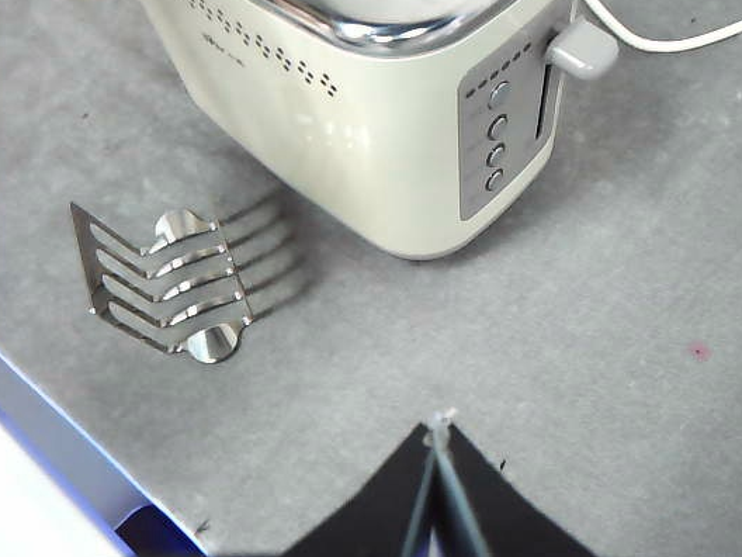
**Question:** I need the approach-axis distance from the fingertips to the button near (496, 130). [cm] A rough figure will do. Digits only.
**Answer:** 22

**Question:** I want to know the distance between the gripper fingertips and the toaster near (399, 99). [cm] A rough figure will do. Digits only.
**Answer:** 18

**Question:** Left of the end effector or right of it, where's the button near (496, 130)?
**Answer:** right

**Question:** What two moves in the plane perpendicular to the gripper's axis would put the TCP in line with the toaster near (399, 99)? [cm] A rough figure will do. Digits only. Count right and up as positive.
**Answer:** [-2, 6]

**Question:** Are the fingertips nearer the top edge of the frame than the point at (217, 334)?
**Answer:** no

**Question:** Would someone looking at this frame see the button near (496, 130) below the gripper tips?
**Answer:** no

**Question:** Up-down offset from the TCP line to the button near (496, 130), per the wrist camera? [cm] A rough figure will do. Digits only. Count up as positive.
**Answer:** 4

